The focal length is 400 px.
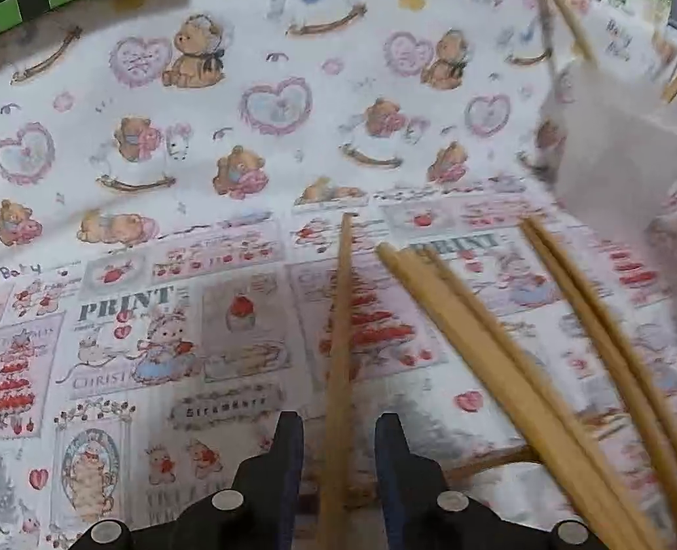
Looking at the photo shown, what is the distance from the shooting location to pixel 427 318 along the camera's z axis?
17.2 centimetres

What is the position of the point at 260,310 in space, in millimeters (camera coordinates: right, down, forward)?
(-35, 15, 175)

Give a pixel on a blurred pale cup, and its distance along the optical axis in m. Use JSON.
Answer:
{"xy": [619, 159], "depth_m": 0.188}

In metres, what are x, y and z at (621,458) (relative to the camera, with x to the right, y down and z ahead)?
(0.113, 0.069, 0.118)

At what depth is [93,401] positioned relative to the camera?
13.8 centimetres

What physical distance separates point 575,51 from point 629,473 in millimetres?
248

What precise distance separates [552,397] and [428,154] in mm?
161

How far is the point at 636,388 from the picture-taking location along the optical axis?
139mm

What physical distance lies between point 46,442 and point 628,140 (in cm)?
32.4

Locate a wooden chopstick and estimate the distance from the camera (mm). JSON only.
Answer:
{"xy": [342, 310], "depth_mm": 175}

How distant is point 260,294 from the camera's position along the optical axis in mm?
182

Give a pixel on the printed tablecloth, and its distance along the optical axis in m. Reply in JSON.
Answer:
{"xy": [108, 310], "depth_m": 0.176}

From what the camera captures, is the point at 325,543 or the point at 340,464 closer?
the point at 325,543

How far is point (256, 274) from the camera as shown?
192mm

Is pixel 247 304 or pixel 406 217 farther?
pixel 406 217

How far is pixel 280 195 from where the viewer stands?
227mm

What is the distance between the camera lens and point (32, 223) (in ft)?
0.57

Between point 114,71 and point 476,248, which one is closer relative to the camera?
point 114,71

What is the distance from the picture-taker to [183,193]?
204mm

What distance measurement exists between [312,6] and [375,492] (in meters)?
0.20
